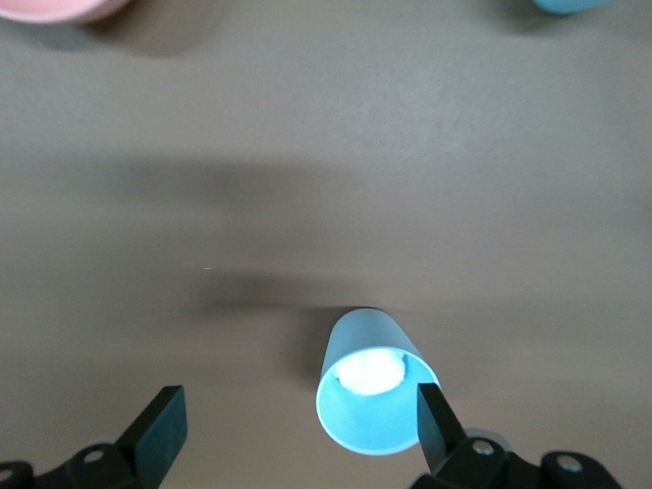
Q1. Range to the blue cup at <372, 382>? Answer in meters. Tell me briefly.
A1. Along the camera's viewing axis, the blue cup at <372, 382> is 0.292 m out.

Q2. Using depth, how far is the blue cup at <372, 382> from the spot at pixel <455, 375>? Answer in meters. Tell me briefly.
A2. The blue cup at <372, 382> and the spot at pixel <455, 375> are 0.079 m apart.

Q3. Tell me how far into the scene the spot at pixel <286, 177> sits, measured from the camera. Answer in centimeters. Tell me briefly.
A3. The distance from the camera to the spot at pixel <286, 177> is 28.3 cm.

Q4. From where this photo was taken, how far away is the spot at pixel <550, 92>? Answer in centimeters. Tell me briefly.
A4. The distance from the camera to the spot at pixel <550, 92> is 26.9 cm.

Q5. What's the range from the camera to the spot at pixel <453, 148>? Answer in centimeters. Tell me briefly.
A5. The distance between the lens and the spot at pixel <453, 148> is 27.8 cm.

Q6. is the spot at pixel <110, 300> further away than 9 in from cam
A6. Yes

